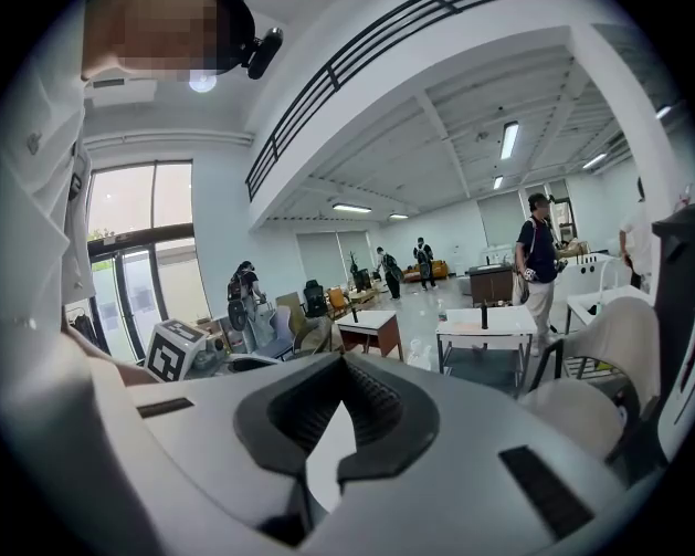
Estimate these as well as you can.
Relative to the camera, is the spot at (325, 145) farther off than the spot at (290, 205)? (yes/no) No
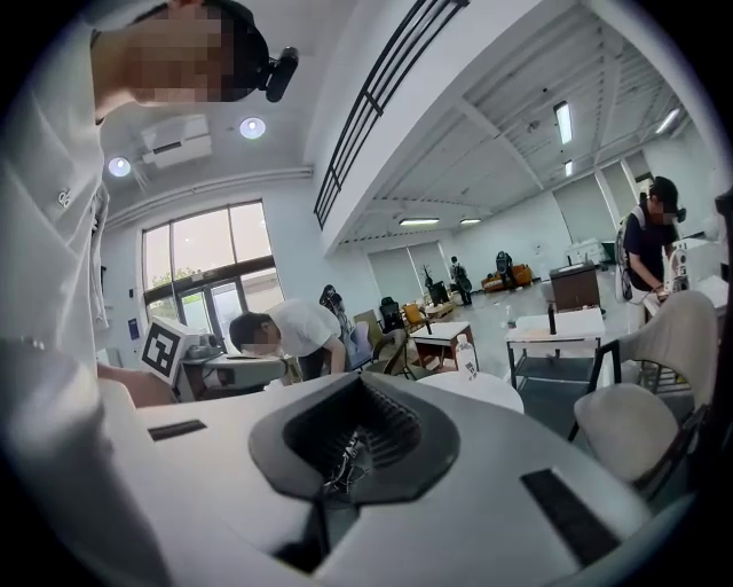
Relative to the camera, is the spot at (286, 264) farther off than the spot at (491, 245)? (yes/no) No
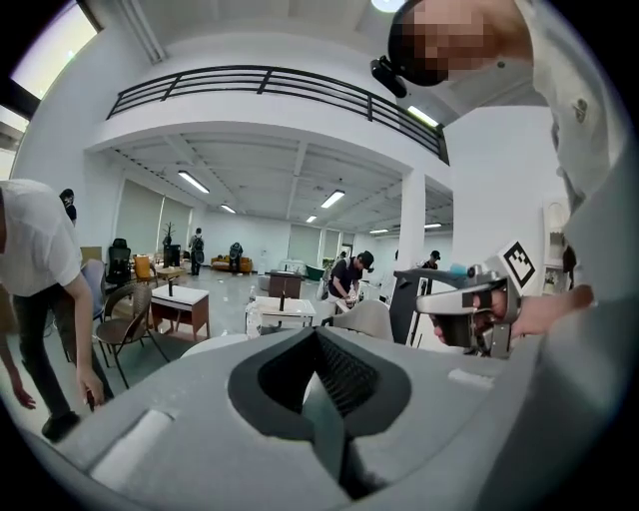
Relative to the camera, is the spot at (440, 154) farther off than the spot at (269, 312)? (yes/no) Yes
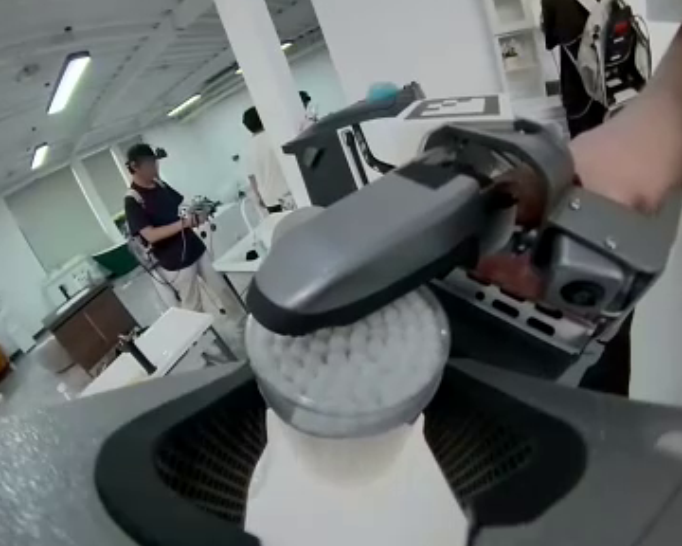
Relative to the camera, is the spot at (180, 103) farther off than the spot at (156, 6)? (yes/no) Yes
